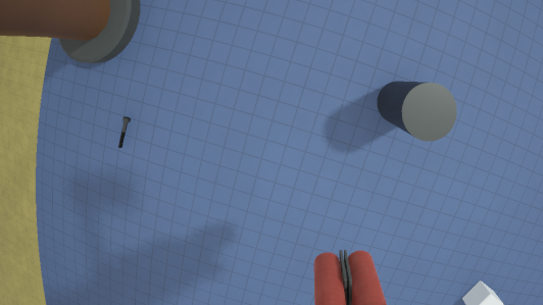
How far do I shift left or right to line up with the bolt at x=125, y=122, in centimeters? left 18.3
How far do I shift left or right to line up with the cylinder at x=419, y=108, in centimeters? right 5.2
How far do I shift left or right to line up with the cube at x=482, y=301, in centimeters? right 16.1
